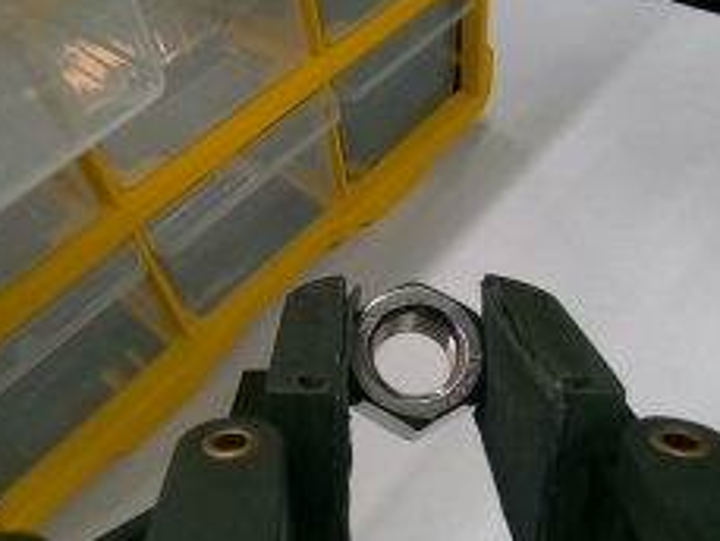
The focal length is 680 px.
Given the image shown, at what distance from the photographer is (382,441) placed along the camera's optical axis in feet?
1.073

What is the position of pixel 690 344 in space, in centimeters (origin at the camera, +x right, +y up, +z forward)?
(16.5, -3.7, 34.1)

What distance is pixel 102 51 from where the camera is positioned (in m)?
0.144

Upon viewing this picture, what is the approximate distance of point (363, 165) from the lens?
405 millimetres

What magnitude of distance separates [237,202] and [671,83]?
0.324 metres

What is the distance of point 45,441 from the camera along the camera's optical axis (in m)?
0.309

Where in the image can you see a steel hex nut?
(416, 360)

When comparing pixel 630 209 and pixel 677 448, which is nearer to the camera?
pixel 677 448

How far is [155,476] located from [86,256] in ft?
0.400

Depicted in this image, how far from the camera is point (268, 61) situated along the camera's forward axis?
0.307 m

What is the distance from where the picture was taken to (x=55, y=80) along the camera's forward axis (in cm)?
14.1

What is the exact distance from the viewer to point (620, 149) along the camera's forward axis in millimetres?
434

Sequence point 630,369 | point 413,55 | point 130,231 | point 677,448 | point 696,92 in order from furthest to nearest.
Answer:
point 696,92, point 413,55, point 630,369, point 130,231, point 677,448

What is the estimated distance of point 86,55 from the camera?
0.143 meters

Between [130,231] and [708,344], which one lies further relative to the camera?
[708,344]

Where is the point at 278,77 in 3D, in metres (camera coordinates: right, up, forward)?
(-0.038, 0.088, 0.315)

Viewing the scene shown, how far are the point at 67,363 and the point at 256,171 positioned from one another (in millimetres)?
120

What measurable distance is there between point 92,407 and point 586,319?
0.252 meters
